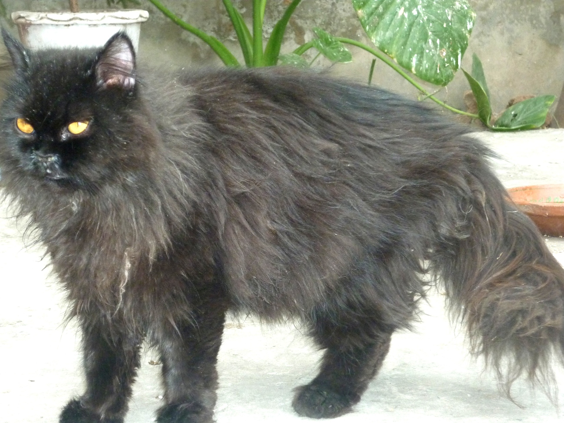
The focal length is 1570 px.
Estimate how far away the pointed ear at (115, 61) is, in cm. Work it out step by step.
Edges: (122, 32), (122, 89)
Actual span ≈ 4.5 cm
Span in pixels = 89 − 32 = 57 px
Depth = focal length × actual span / span in pixels = 1570 × 4.5 / 57 = 123.9 cm
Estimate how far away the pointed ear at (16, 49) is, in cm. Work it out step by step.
Edges: (3, 27), (20, 71)
Actual span ≈ 3.8 cm
Span in pixels = √((20 − 3)² + (71 − 27)²) = 47 px
Depth = focal length × actual span / span in pixels = 1570 × 3.8 / 47 = 126.9 cm
